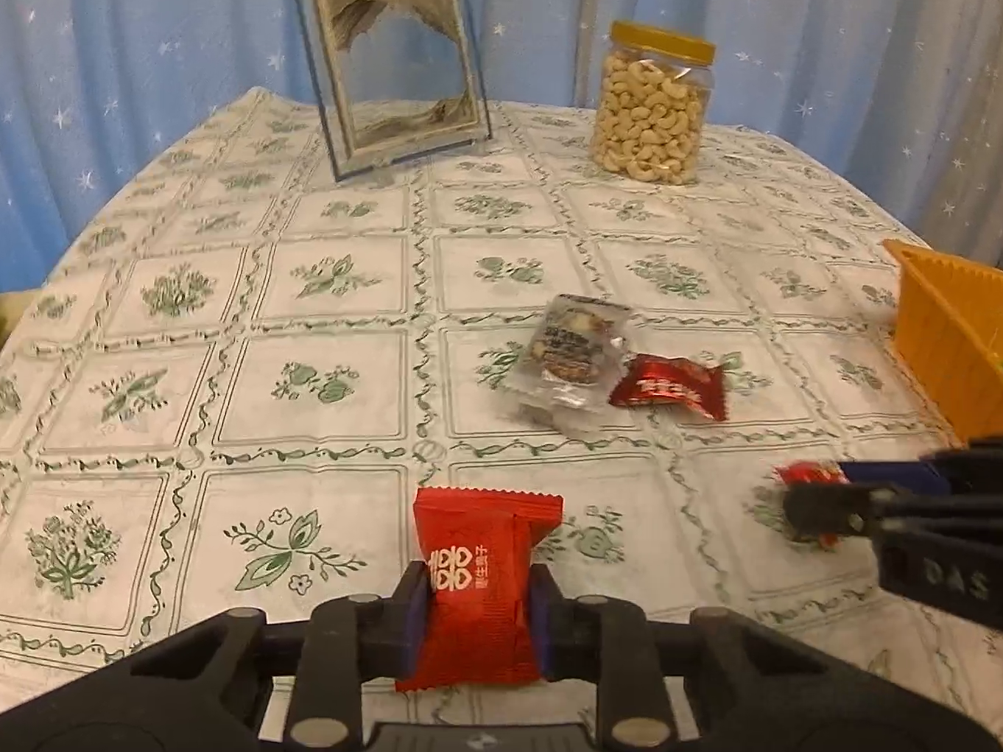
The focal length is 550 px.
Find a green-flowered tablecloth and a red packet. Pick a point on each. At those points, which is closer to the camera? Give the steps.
Green-flowered tablecloth: at (317, 292), depth: about 28.8 cm
Red packet: at (478, 588), depth: about 14.0 cm
Comparison: 14.0 < 28.8
Closer: red packet
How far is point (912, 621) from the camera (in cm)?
16.8
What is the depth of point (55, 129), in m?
0.517
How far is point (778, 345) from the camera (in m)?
0.282
